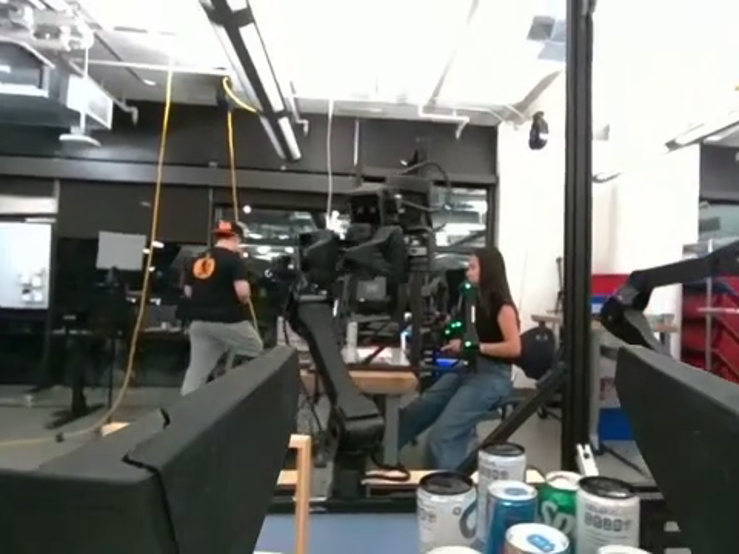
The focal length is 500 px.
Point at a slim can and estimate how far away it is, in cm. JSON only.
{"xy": [511, 508], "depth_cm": 48.3}
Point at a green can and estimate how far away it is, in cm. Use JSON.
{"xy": [556, 497], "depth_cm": 53.2}
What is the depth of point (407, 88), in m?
3.284
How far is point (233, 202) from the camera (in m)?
3.315
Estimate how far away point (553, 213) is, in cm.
395.1
